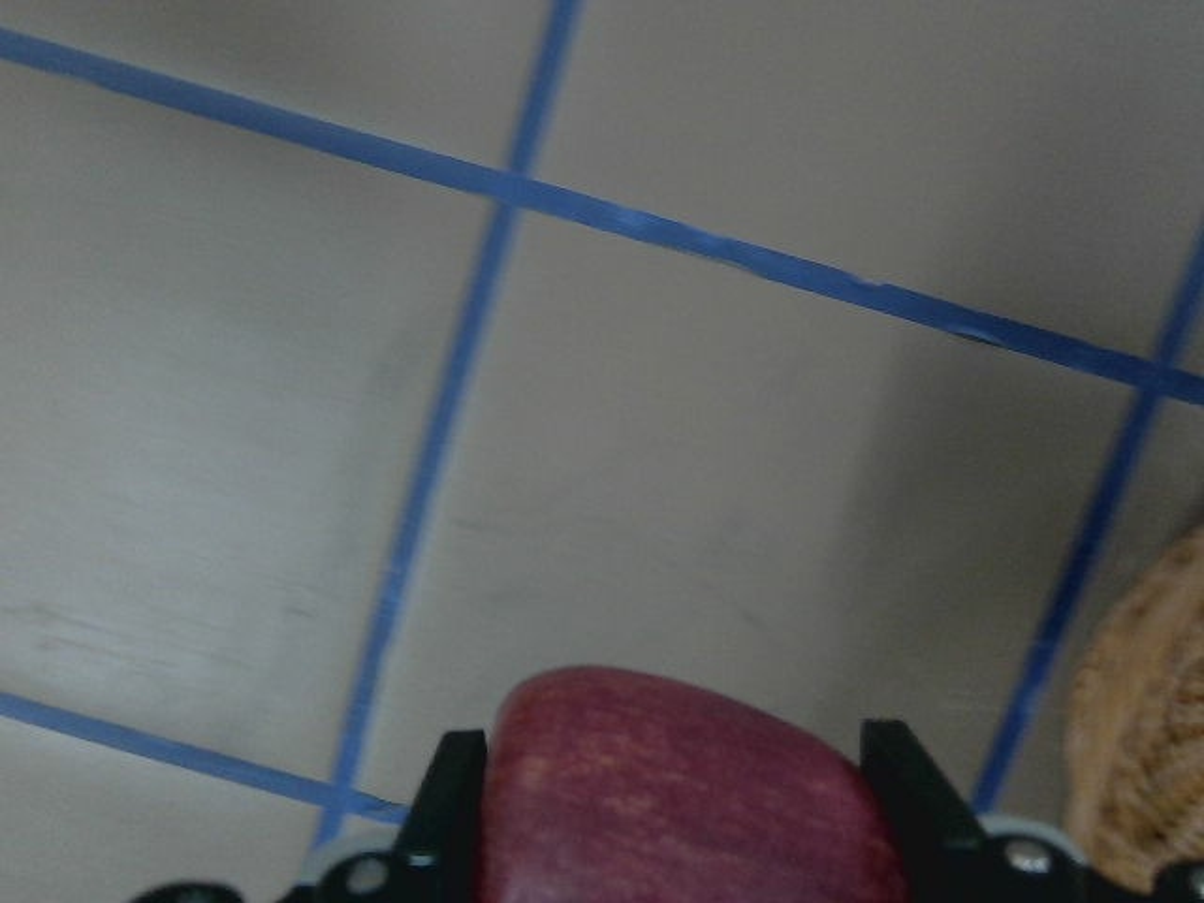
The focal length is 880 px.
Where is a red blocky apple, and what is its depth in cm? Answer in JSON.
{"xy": [642, 789], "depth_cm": 13.3}
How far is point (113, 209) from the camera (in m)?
0.305
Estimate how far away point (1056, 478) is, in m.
0.312
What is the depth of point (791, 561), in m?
0.319
